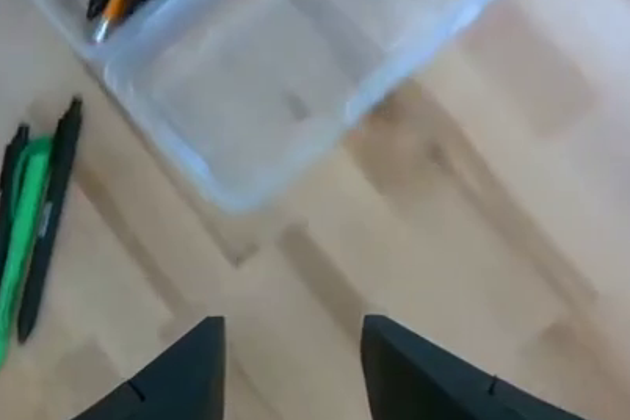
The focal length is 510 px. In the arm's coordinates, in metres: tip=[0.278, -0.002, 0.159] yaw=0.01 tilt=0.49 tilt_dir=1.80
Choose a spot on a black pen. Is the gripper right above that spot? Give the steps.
Black pen: pixel (68, 127)
Where the gripper would land: (313, 330)
Offset right in the image ≈ -0.139 m
Offset up in the image ≈ 0.115 m
Image right, in the arm's axes = (cos(yaw), sin(yaw)) = (cos(0.01), sin(0.01)) = (1.000, 0.010)
Image up, in the arm's axes = (-sin(yaw), cos(yaw)) = (-0.010, 1.000)
Move = offset right · image right + offset up · image up = -0.139 · (1.000, 0.010) + 0.115 · (-0.010, 1.000) = (-0.140, 0.114) m
Target = tip + move = (0.278, -0.002) + (-0.140, 0.114) = (0.138, 0.112) m
Length of the move = √((-0.140)² + 0.114²) = 0.181 m
Lined up (within 0.02 m)? 0.181 ≥ 0.02, so no
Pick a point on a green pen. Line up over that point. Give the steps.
Green pen: pixel (33, 162)
Where the gripper would land: (313, 330)
Offset right in the image ≈ -0.157 m
Offset up in the image ≈ 0.094 m
Image right, in the arm's axes = (cos(yaw), sin(yaw)) = (cos(0.01), sin(0.01)) = (1.000, 0.010)
Image up, in the arm's axes = (-sin(yaw), cos(yaw)) = (-0.010, 1.000)
Move = offset right · image right + offset up · image up = -0.157 · (1.000, 0.010) + 0.094 · (-0.010, 1.000) = (-0.158, 0.092) m
Target = tip + move = (0.278, -0.002) + (-0.158, 0.092) = (0.120, 0.090) m
Length of the move = √((-0.158)² + 0.092²) = 0.183 m
Lined up already (within 0.02 m)? 0.183 ≥ 0.02, so no
